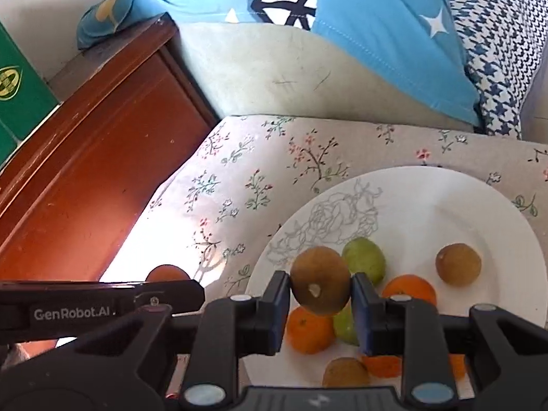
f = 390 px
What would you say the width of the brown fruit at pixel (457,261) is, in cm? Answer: My estimate is 2.5 cm.
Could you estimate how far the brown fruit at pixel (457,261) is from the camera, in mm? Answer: Around 212 mm.
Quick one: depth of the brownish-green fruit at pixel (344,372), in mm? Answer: About 197 mm.
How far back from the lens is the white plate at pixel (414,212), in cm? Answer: Maybe 27.5 cm.
